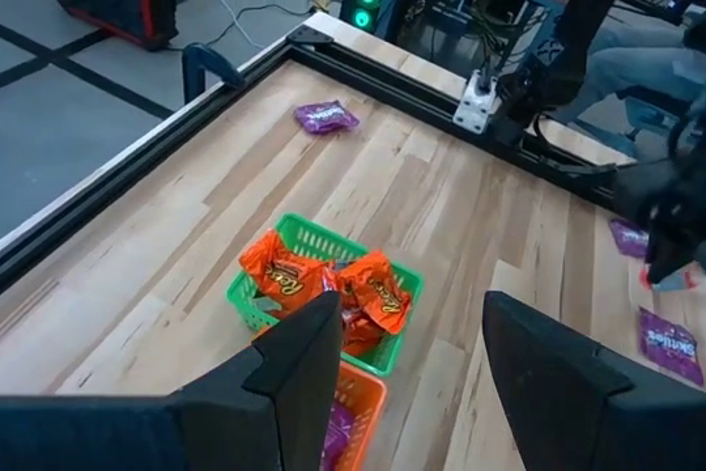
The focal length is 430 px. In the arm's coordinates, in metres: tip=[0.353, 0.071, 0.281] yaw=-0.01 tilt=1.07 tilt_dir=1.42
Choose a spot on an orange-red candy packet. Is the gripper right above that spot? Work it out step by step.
Orange-red candy packet: pixel (293, 276)
Where the gripper would land: below the image
Gap right in the image ≈ -0.034 m
Gap up in the image ≈ 0.161 m
Image right, in the arm's axes = (cos(yaw), sin(yaw)) = (cos(-0.01), sin(-0.01)) = (1.000, -0.010)
Image up, in the arm's axes = (-sin(yaw), cos(yaw)) = (0.010, 1.000)
Move = gap right × image right + gap up × image up = -0.034 × (1.000, -0.010) + 0.161 × (0.010, 1.000) = (-0.032, 0.161) m
Target = tip + move = (0.353, 0.071) + (-0.032, 0.161) = (0.321, 0.232) m
Length of the move = √((-0.032)² + 0.161²) = 0.164 m
Lined up (within 0.02 m)? 0.164 ≥ 0.02, so no
